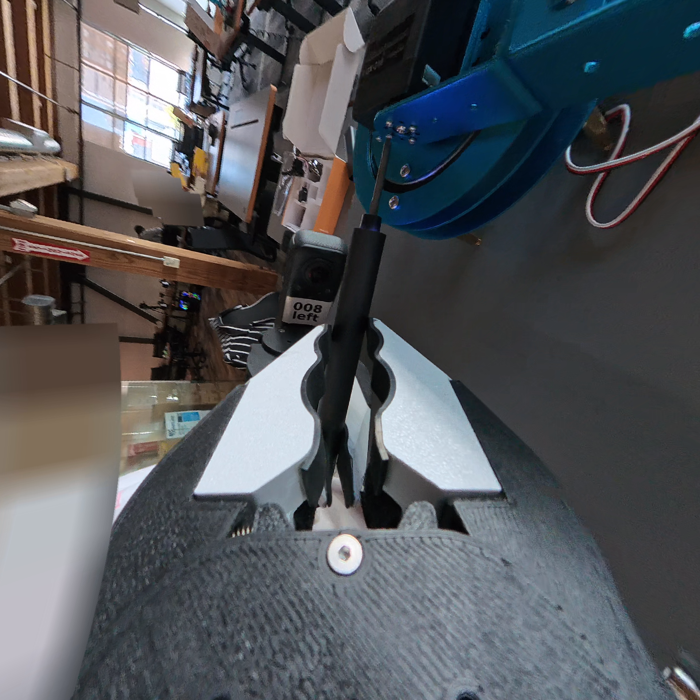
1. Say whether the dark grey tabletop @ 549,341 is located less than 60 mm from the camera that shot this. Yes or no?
no
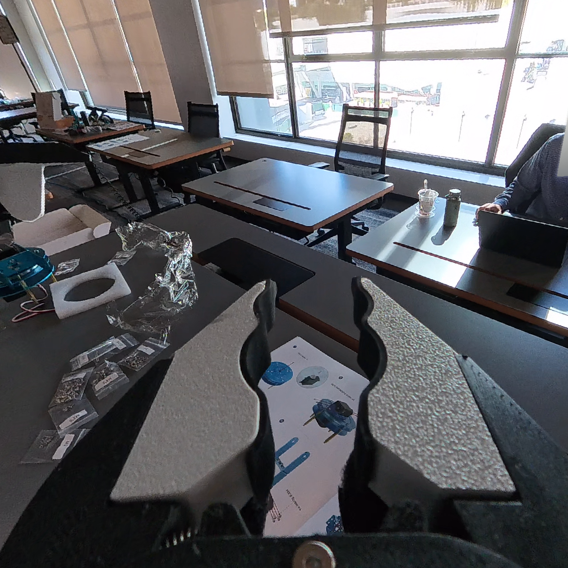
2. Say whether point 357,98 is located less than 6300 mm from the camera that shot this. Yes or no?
yes
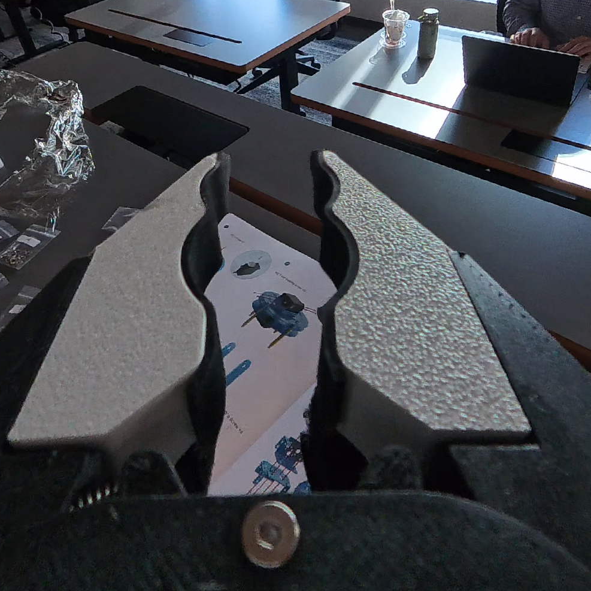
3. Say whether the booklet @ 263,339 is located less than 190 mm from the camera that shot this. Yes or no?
no
